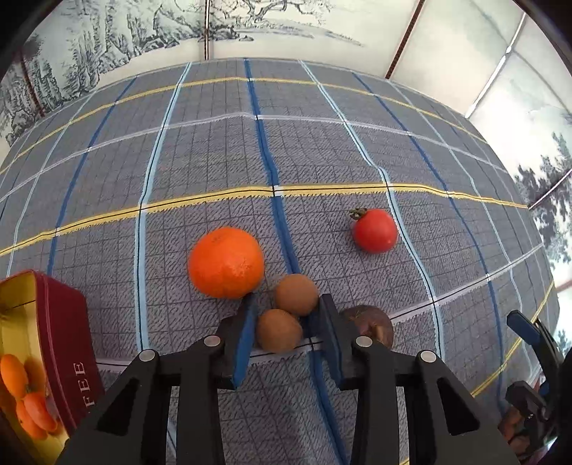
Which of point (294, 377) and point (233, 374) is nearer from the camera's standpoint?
point (233, 374)

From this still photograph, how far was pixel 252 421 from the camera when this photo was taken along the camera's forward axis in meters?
0.095

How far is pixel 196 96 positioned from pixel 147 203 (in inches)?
6.58

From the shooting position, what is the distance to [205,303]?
4.79 inches

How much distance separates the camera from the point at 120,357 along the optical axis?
0.095 meters

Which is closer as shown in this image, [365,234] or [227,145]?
[365,234]

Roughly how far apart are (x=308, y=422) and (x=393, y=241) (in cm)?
13.1

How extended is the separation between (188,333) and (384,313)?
11.4cm

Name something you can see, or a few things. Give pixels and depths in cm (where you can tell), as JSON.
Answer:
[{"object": "red tomato", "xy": [374, 231], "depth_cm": 13.6}, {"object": "dark mangosteen", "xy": [368, 322], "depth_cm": 10.7}, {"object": "red tin", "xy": [61, 343]}, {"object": "orange", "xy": [226, 262], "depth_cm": 10.3}]

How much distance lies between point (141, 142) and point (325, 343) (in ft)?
0.767

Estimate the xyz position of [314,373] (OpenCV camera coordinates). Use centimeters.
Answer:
(1.6, 7.8, 11.3)

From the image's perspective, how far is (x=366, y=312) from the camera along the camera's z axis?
0.371 ft

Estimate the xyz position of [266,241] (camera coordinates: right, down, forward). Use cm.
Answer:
(-1.4, -0.1, 14.5)

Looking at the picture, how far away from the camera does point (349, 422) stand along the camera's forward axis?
10.0 cm

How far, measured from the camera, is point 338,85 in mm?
281

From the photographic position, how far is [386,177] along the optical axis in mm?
195

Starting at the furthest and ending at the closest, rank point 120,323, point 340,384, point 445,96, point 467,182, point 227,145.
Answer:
point 445,96 → point 467,182 → point 227,145 → point 120,323 → point 340,384

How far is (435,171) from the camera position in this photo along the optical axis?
0.224 metres
